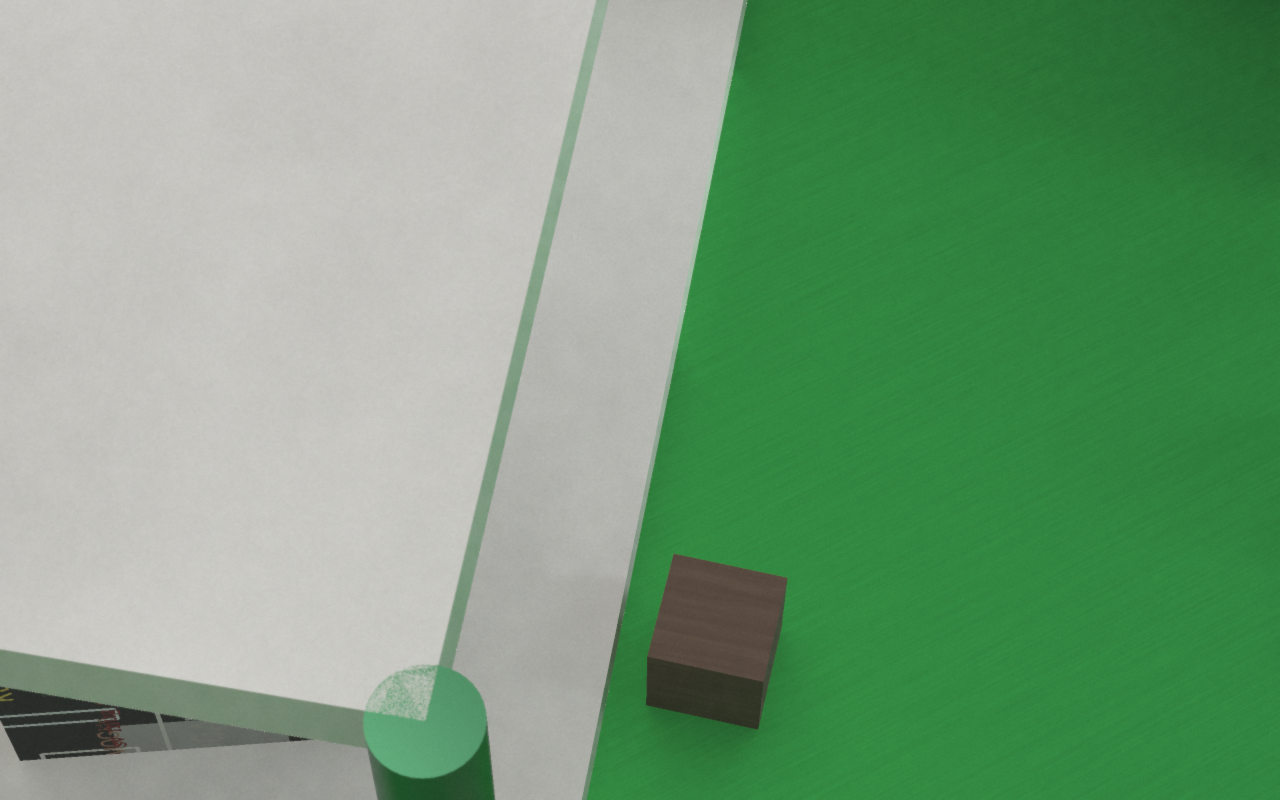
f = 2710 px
depth check: the point at x=782, y=795 vs the point at x=163, y=615, which is farther
1: the point at x=782, y=795
2: the point at x=163, y=615
1
depth check: the point at x=232, y=533 vs the point at x=590, y=309, which is farther
1: the point at x=590, y=309
2: the point at x=232, y=533
1
depth check: the point at x=202, y=585 vs the block seen at x=715, y=641, which is farther
1: the point at x=202, y=585
2: the block seen at x=715, y=641
2
